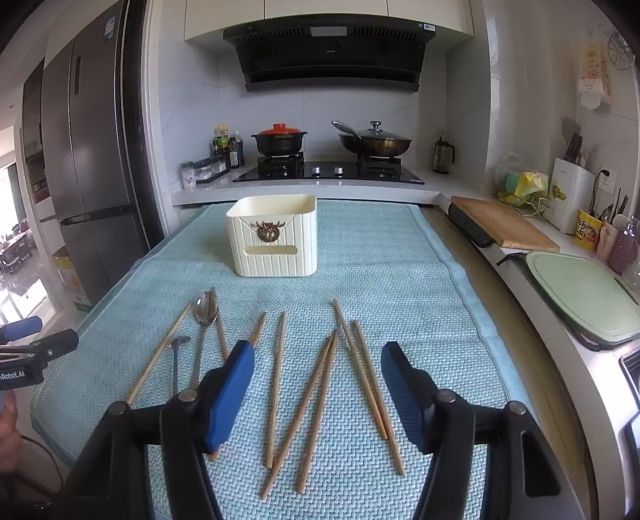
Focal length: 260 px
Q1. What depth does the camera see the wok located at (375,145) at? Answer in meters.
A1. Estimated at 0.934 m.

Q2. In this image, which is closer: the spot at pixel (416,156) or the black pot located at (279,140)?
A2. It looks like the black pot located at (279,140) is nearer.

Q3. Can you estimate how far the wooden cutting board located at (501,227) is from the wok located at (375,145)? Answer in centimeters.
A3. Close to 60.7 cm.

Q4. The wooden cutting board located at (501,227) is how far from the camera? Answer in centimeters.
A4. It's about 50.6 cm away.

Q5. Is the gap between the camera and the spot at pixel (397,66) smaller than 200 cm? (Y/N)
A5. Y

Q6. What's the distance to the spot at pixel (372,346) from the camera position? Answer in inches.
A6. Roughly 13.2 in.

